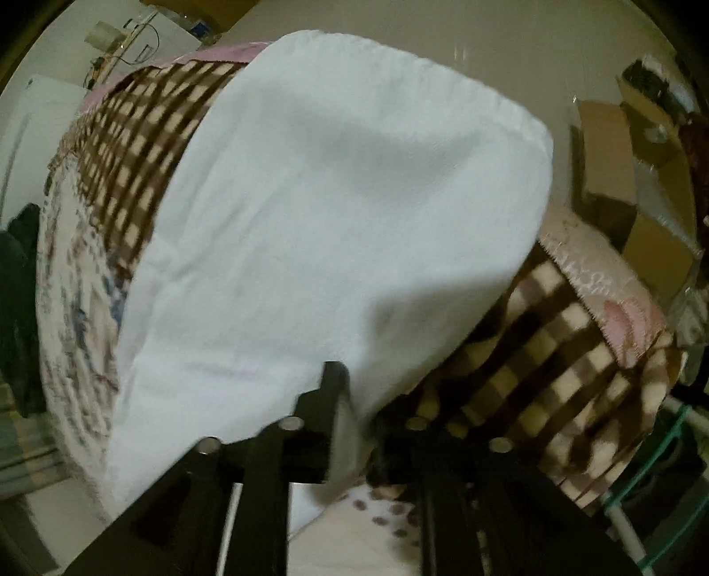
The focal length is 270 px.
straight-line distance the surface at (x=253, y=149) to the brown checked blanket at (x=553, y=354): 205mm
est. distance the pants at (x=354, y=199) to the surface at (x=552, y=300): 122mm
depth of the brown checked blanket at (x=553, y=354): 122mm
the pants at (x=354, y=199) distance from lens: 119mm
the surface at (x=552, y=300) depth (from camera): 126mm
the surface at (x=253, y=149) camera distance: 128mm
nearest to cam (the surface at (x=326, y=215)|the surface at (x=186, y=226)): the surface at (x=326, y=215)
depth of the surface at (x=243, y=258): 135mm
